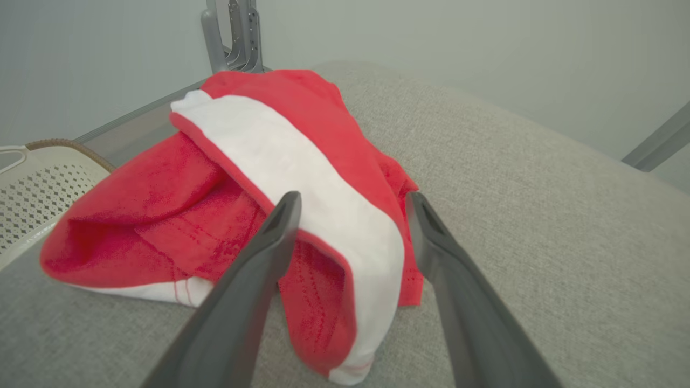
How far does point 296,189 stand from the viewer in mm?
113

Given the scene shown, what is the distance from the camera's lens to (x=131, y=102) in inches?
22.19

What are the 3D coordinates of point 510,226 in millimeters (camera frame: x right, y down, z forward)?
(112, 30, 179)

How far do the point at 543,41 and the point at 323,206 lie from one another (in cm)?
59.2

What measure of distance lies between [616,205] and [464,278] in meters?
0.245

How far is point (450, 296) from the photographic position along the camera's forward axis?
0.219ft

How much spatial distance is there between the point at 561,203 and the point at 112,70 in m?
0.744

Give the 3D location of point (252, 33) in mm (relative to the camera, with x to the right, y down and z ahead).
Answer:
(-294, -458, 796)

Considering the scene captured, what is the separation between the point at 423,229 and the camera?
8.3 centimetres

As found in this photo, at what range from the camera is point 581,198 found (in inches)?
8.31

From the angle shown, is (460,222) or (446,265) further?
(460,222)

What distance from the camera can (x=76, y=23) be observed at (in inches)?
16.28

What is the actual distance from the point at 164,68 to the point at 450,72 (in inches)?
26.17

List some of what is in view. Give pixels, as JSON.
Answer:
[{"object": "cream perforated basket", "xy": [27, 189]}]

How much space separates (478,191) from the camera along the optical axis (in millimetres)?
198

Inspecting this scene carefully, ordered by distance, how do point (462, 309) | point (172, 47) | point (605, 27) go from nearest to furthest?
point (462, 309) < point (605, 27) < point (172, 47)

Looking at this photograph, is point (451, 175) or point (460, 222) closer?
point (460, 222)

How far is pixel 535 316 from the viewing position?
0.461ft
